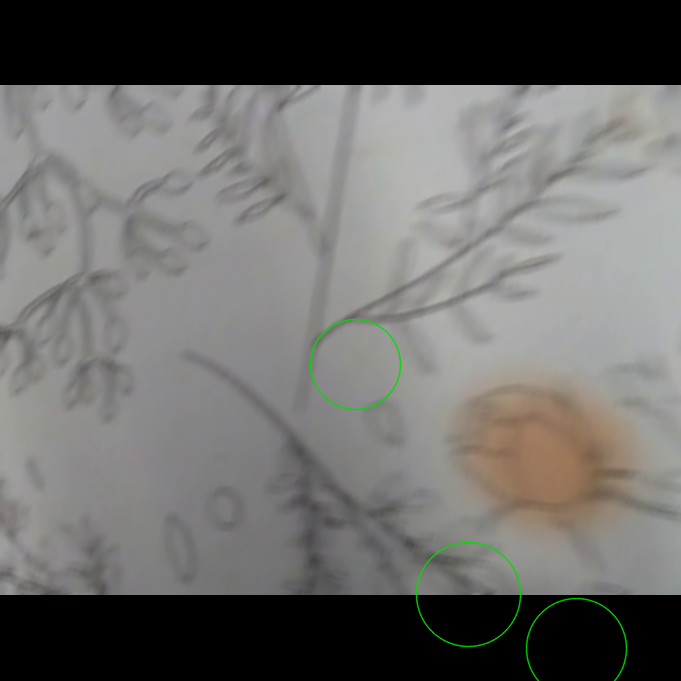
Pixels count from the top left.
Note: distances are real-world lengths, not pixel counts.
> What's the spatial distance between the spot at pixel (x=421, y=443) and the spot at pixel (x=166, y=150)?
62 millimetres
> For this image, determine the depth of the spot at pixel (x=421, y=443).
120 millimetres
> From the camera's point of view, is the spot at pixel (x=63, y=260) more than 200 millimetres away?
nope
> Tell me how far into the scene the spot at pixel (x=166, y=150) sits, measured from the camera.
129 millimetres
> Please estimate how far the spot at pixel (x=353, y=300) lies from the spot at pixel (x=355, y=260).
6 millimetres
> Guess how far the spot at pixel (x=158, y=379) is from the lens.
131 millimetres
